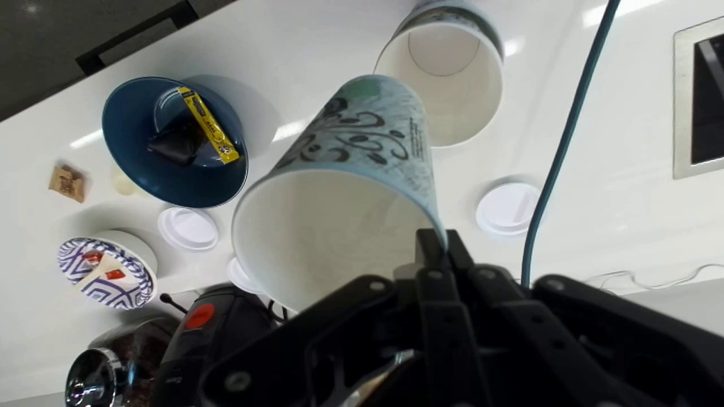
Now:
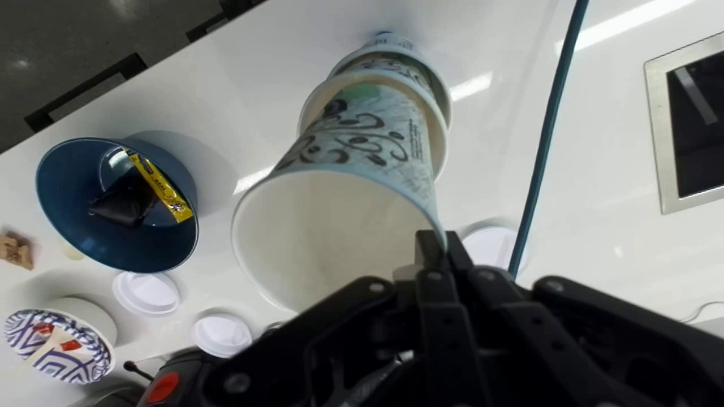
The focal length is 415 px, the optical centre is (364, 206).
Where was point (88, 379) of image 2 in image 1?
[131, 305]
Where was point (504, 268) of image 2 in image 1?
[522, 223]
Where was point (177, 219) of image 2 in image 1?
[224, 161]
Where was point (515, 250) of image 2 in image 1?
[541, 199]
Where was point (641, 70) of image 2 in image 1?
[670, 40]
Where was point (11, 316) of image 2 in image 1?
[66, 243]
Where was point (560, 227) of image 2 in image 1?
[578, 187]
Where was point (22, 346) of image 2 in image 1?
[72, 272]
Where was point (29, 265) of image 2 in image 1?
[80, 198]
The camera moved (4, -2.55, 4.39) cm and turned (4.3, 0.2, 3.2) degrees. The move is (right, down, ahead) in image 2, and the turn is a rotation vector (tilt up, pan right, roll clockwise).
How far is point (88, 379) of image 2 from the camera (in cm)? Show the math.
In image 1: (131, 305)
Lens distortion: small
Corrected for the turn = (131, 305) rotated by (-4.3, -0.2, -3.2) degrees = (131, 352)
Disparity in x = 131 - 88 = 43 px
Pixels from centre = 131 - 364 = -233 px
Depth = (focal length × move right - pixels from centre × move ahead) / disparity = (415 × 4 - (-233) × 4.39) / 43 = (1660 - (-1022.87)) / 43 = 2682.87 / 43 = 62.4 cm
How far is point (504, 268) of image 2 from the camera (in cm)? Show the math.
In image 1: (522, 223)
Lens distortion: small
Corrected for the turn = (522, 223) rotated by (-4.3, -0.2, -3.2) degrees = (523, 245)
Disparity in y = 245 - 268 = -23 px
Pixels from centre = 245 - 206 = 39 px
Depth = (focal length × move down - pixels from centre × move ahead) / disparity = (415 × (-2.55) - 39 × 4.39) / (-23) = (-1058.25 - 171.21) / (-23) = -1229.46 / (-23) = 53.5 cm
